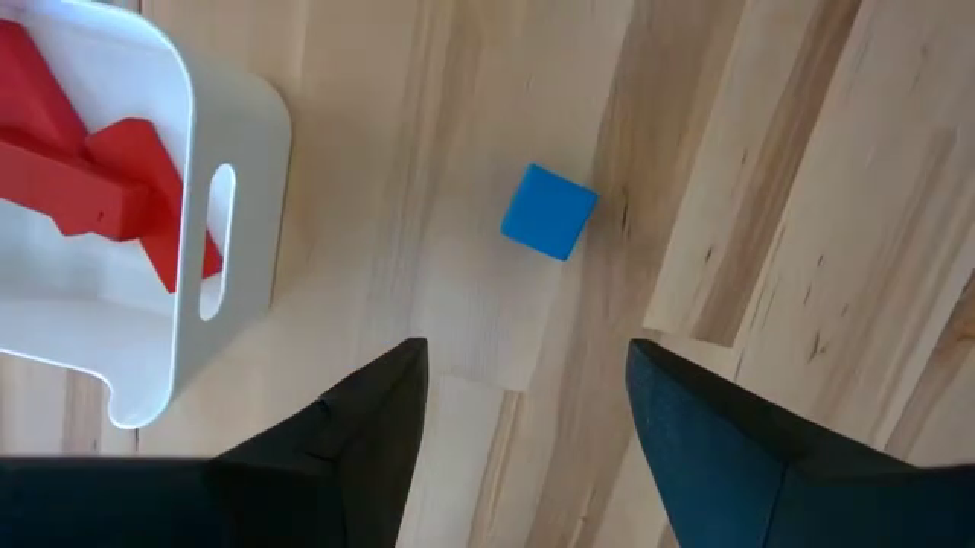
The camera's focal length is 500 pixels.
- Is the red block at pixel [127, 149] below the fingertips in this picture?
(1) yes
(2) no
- (2) no
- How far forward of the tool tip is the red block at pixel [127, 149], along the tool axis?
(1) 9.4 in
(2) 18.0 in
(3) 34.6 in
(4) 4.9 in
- (4) 4.9 in
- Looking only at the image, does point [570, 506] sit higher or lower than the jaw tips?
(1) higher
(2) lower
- (2) lower
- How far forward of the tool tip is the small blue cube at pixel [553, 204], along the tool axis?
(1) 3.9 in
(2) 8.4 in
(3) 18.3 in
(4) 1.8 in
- (1) 3.9 in
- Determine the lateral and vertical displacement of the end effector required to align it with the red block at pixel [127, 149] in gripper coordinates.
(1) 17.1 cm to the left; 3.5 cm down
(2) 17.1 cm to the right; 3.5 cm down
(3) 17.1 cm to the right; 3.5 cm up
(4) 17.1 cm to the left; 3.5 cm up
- (4) 17.1 cm to the left; 3.5 cm up
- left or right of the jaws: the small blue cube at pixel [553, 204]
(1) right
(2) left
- (1) right
